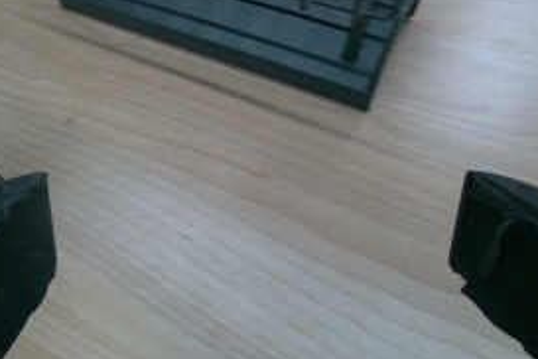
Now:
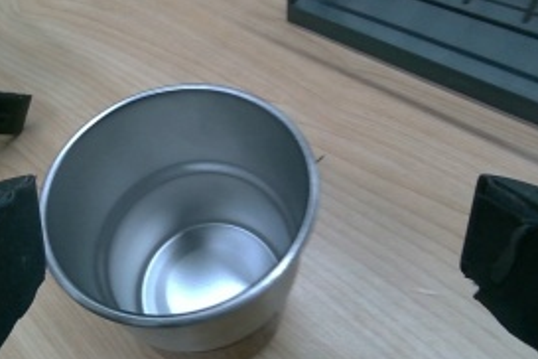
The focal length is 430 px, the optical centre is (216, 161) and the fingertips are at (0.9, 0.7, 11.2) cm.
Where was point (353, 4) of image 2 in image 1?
out of view
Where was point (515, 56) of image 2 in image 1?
[241, 20]
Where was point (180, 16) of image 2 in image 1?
out of view
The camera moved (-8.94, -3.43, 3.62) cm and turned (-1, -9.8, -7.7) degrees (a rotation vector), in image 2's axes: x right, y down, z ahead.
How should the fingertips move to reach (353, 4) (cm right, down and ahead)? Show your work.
Same point in image 1: out of view, so can't triangulate
Depth by eye ≈ 26.0 cm
Right of the camera = (x − centre x) × depth / focal length = (353 − 216) × 26.0 / 430 = 8.3 cm
Down from the camera = (y − centre y) × depth / focal length = (4 − 161) × 26.0 / 430 = -9.5 cm
Offset = (right, down, depth) − fingertips = (8.3, -9.5, 26.0) − (0.9, 0.7, 11.2) = (7.4, -10.2, 14.8) cm
Between the fingers? no
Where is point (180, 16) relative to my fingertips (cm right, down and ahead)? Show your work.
Same point in image 1: out of view, so can't triangulate
Depth by eye ≈ 30.5 cm
Right of the camera = (x − centre x) × depth / focal length = (180 − 216) × 30.5 / 430 = -2.6 cm
Down from the camera = (y − centre y) × depth / focal length = (16 − 161) × 30.5 / 430 = -10.3 cm
Offset = (right, down, depth) − fingertips = (-2.6, -10.3, 30.5) − (0.9, 0.7, 11.2) = (-3.5, -11.0, 19.3) cm
Between the fingers? no
